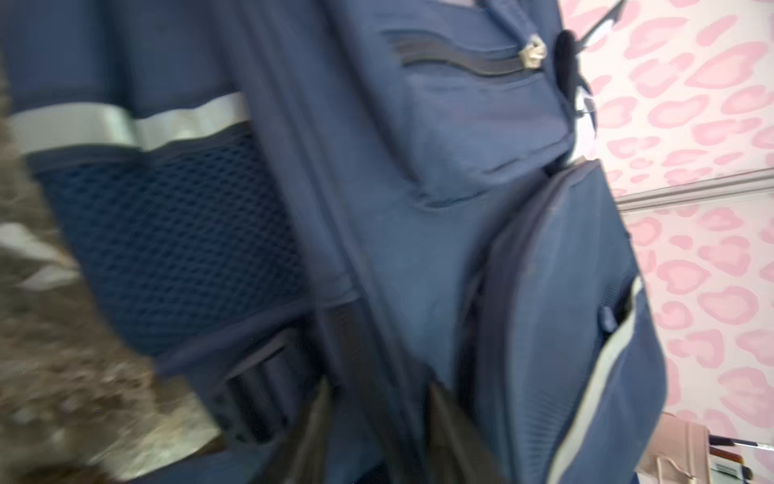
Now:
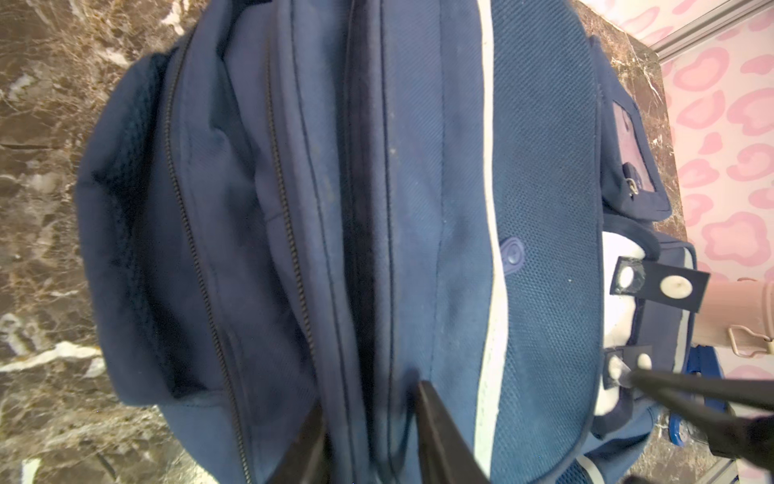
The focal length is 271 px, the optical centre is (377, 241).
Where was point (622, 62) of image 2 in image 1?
hidden
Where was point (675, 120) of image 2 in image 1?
hidden
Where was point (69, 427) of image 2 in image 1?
out of view
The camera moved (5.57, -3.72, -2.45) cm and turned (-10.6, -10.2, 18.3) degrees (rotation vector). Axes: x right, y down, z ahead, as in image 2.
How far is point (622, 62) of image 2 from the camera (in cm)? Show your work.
Match in image 1: hidden, so can't triangulate
Depth by eye ~ 46.9 cm
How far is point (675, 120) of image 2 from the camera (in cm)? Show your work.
Match in image 1: hidden, so can't triangulate
Depth by eye ~ 56.8 cm
